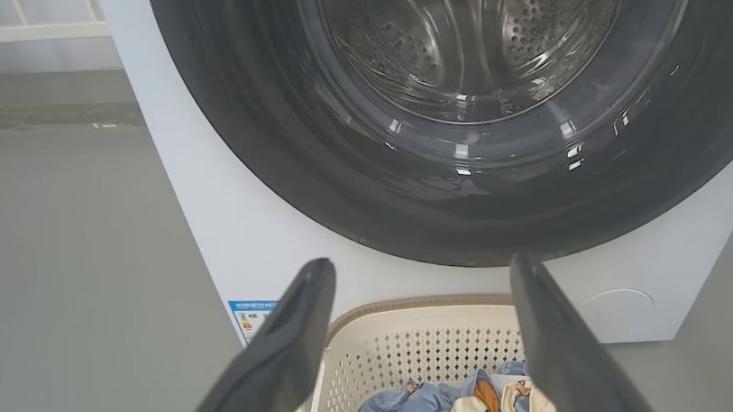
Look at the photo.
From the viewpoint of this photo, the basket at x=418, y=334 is 21.2 inches away.
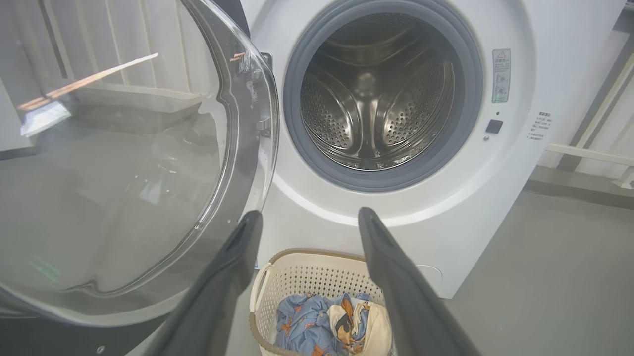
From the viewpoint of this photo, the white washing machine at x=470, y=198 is 17.8 inches away.
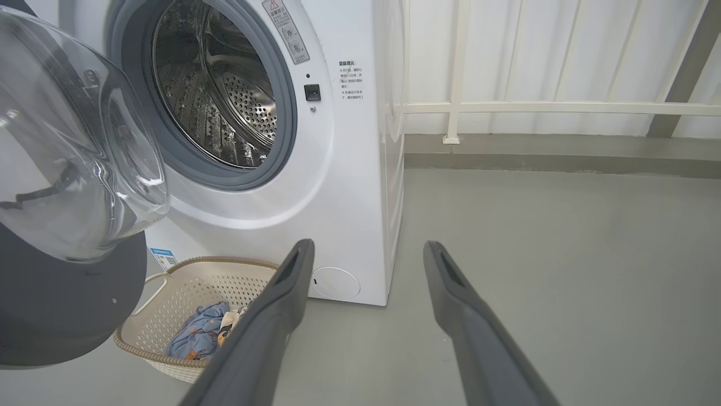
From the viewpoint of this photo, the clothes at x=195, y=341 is 19.7 inches away.
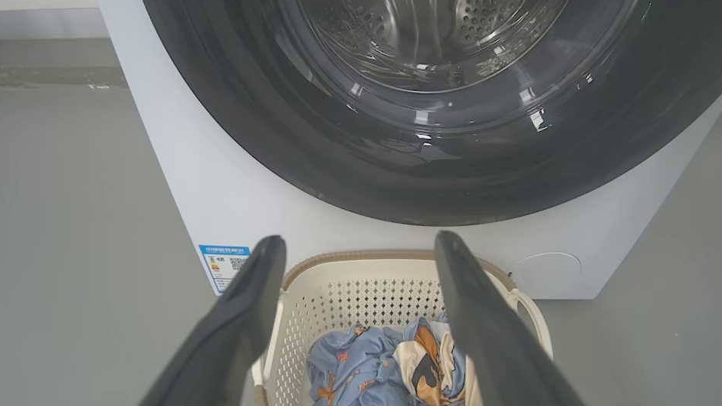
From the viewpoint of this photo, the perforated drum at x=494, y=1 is 13.2 inches away.
